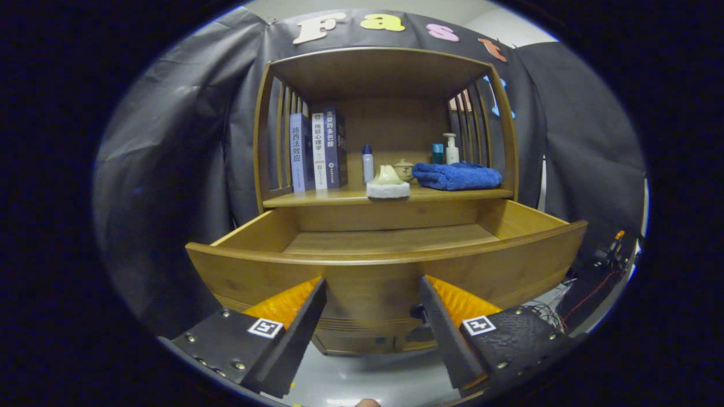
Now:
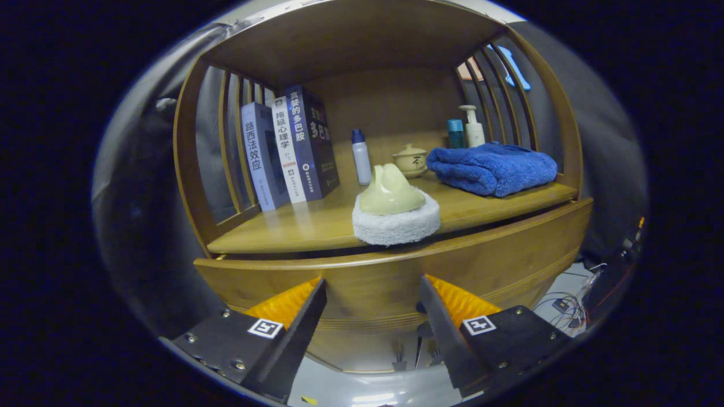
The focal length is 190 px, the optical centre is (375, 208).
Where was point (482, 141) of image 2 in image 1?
[456, 161]
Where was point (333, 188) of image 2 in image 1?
[344, 184]
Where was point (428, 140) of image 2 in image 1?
[418, 158]
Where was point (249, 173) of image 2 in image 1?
[290, 163]
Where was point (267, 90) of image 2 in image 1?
[304, 103]
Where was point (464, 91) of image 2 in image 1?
[450, 120]
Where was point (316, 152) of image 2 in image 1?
[339, 157]
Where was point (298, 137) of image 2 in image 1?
[329, 144]
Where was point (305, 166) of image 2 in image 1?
[331, 164]
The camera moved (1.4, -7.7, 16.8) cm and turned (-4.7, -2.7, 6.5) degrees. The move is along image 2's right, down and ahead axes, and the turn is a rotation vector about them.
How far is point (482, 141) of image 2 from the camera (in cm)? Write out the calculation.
Match in image 1: (456, 161)
Lens distortion: too large to triangulate
Depth ~ 39.0 cm
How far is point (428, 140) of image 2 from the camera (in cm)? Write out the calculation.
Match in image 1: (418, 158)
Lens distortion: too large to triangulate
Depth ~ 48.5 cm
